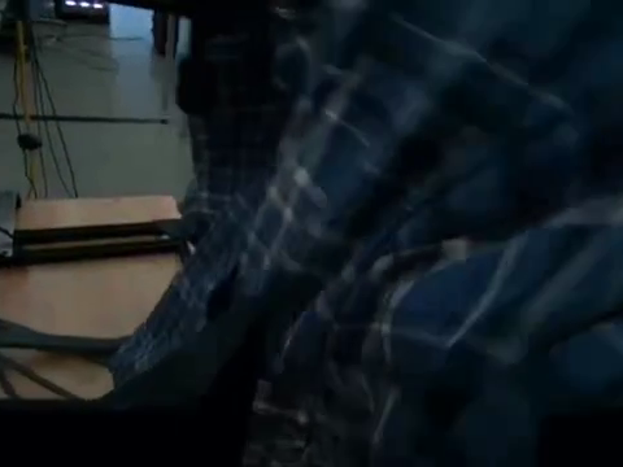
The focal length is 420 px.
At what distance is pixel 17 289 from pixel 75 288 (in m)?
0.085

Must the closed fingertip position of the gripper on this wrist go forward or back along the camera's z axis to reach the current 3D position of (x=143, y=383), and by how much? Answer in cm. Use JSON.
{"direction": "back", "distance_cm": 5.1}

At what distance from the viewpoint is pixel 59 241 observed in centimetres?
72.0

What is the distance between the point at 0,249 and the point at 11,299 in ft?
0.304

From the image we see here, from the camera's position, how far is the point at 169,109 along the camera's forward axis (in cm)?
284.1

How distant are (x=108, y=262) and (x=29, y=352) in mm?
206

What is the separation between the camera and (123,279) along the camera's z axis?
717 millimetres

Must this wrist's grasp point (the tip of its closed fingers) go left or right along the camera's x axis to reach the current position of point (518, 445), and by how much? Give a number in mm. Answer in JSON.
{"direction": "right", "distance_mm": 23}

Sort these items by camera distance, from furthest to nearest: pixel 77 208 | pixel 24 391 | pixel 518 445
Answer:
pixel 77 208
pixel 24 391
pixel 518 445

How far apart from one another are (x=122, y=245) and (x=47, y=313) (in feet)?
0.595

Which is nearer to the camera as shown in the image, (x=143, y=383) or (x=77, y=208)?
(x=143, y=383)

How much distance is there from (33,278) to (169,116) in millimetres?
2329

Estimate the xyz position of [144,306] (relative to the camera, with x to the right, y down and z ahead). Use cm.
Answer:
(-27.9, 12.3, 68.7)

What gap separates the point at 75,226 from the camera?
0.767m

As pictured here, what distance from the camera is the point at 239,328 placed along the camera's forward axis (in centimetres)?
7.9

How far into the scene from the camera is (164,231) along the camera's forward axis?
82.0 cm

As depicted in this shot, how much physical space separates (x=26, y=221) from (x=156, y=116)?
7.189 ft

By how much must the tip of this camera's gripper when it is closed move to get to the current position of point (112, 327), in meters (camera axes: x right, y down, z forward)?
(-0.316, 0.129, 0.530)

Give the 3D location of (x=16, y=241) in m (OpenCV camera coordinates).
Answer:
(-0.508, 0.014, 0.687)

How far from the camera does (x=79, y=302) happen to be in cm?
65.4

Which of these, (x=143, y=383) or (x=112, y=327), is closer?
(x=143, y=383)

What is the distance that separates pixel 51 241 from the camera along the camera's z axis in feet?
2.344

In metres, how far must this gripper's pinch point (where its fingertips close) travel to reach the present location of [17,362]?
0.625

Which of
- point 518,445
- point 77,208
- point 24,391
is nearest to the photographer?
point 518,445

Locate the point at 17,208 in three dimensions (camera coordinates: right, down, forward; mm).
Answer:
(-557, -48, 757)

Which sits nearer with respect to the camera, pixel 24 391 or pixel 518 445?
pixel 518 445

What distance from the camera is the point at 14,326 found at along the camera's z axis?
0.578 m
